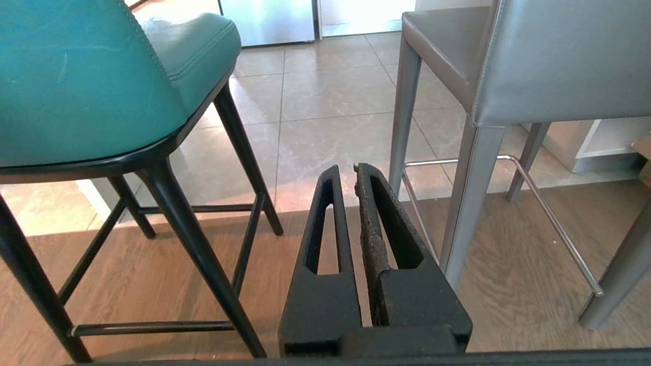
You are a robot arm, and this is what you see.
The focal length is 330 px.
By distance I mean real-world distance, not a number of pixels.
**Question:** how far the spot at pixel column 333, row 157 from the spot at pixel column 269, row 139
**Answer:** 326mm

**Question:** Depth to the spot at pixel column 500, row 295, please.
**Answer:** 816mm

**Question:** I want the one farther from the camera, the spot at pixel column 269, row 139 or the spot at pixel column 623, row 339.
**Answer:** the spot at pixel column 269, row 139

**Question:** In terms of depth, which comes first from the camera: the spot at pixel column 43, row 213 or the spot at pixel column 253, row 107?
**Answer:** the spot at pixel column 43, row 213

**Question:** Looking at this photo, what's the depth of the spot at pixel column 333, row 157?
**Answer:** 1300mm

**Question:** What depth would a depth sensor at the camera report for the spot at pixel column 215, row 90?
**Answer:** 517mm

